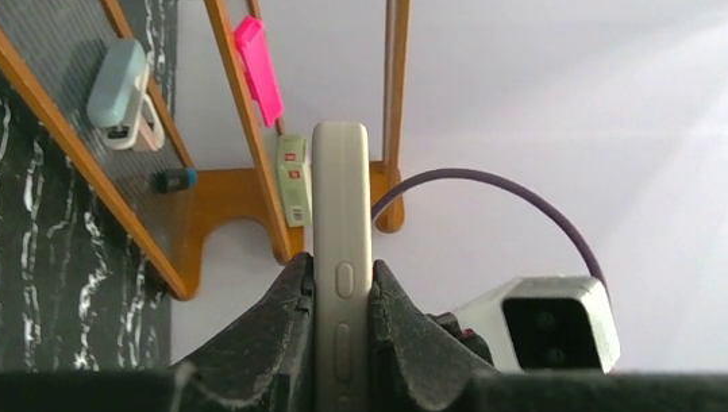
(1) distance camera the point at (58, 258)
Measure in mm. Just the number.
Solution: 469
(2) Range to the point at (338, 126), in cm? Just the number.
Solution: 12.1
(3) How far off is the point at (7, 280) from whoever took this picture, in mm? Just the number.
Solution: 400
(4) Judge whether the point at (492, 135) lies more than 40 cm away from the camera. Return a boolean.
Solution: true
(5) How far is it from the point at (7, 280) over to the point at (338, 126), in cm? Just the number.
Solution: 37.6
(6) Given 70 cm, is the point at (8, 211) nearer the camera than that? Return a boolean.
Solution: true
